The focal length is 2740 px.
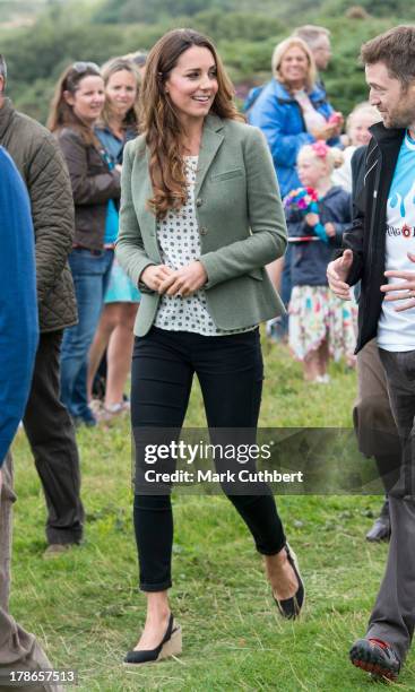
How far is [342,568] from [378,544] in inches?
28.5

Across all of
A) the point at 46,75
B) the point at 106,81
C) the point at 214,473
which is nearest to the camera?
the point at 214,473

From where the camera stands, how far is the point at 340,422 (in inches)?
727

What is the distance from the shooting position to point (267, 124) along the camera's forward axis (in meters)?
22.4

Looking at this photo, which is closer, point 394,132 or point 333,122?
point 394,132

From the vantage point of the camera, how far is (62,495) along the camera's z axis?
14180mm

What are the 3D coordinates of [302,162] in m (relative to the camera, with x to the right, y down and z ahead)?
(0.71, -1.38, 20.59)

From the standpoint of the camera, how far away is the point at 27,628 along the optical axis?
38.9ft

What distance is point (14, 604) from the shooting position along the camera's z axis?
1256cm

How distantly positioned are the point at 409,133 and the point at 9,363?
2940 millimetres

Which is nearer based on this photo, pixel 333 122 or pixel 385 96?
pixel 385 96

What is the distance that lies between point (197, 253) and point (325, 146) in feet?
33.2

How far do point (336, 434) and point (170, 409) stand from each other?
6889mm

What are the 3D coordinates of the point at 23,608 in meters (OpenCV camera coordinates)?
(-0.84, 1.19, 12.43)

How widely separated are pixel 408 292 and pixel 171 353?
167 centimetres

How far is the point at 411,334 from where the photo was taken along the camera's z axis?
9766mm

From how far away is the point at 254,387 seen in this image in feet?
36.3

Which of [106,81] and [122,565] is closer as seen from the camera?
[122,565]

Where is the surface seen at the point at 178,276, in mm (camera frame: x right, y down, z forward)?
(-114, -270, 10656)

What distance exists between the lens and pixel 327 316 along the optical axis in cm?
2172

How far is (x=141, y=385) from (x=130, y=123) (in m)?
9.89

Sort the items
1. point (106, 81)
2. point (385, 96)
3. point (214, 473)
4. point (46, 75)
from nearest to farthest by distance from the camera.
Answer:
point (385, 96), point (214, 473), point (106, 81), point (46, 75)

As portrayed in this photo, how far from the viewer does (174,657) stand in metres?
10.8
